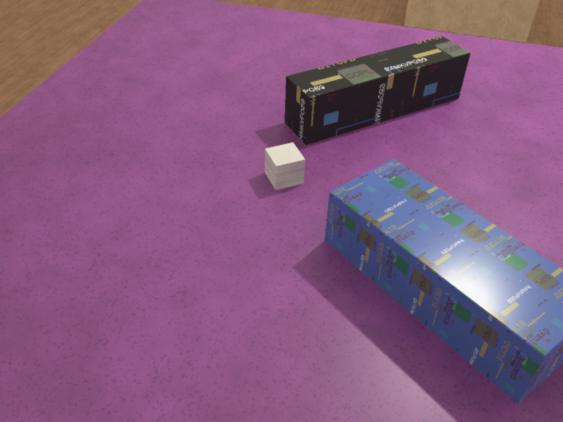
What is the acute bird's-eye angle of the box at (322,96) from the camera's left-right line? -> 28 deg
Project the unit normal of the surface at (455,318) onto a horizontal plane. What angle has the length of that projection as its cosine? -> 0 deg
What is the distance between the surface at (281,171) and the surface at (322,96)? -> 0.107 meters
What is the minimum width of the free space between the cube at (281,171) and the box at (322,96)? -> 0.044 meters
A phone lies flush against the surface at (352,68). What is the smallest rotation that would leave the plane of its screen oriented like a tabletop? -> 0 deg
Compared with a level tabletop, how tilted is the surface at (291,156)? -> 0 deg
